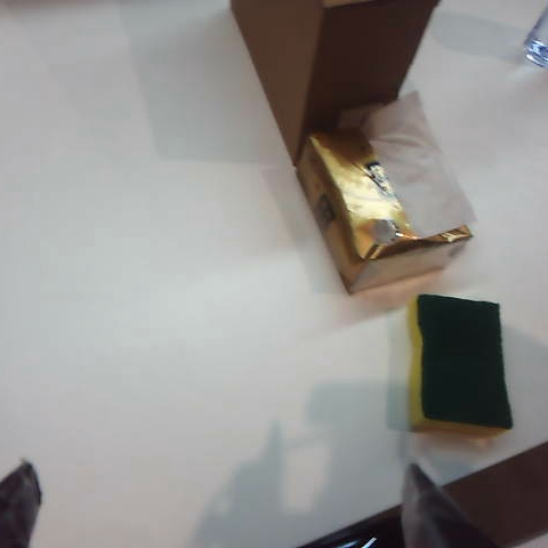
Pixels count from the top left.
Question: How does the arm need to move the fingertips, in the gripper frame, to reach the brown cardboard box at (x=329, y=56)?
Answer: 2.0 inches to the right; 1.3 inches up; 14.2 inches forward

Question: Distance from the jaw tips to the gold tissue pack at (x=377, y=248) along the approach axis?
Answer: 12.0 inches

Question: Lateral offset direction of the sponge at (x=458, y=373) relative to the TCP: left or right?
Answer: Right

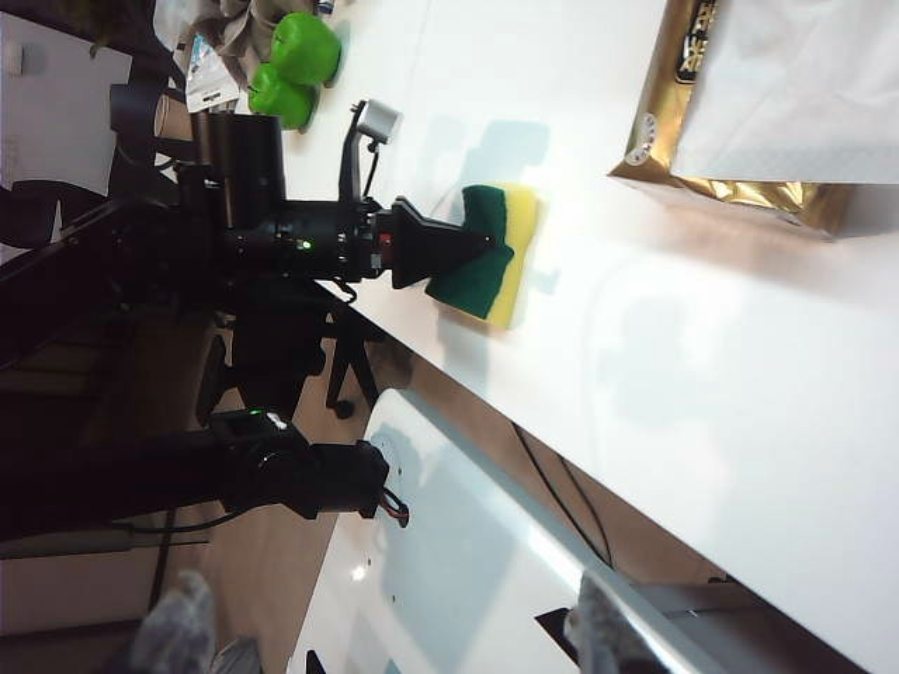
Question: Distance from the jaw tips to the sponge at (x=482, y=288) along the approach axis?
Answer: 14.4 inches

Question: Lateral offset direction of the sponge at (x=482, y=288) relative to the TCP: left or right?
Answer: Right

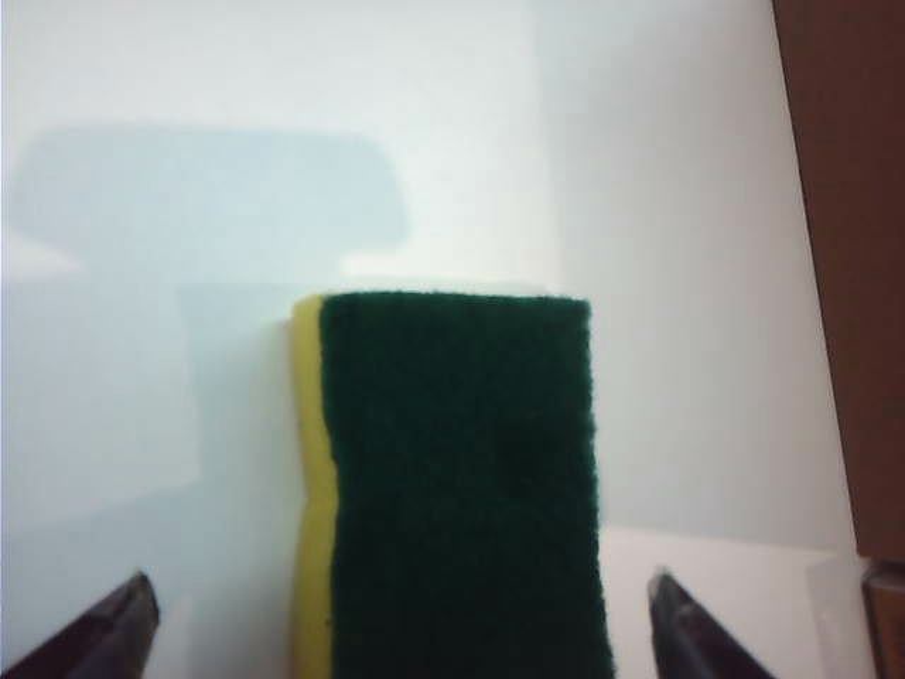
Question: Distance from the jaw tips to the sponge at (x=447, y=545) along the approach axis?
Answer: 1.5 inches

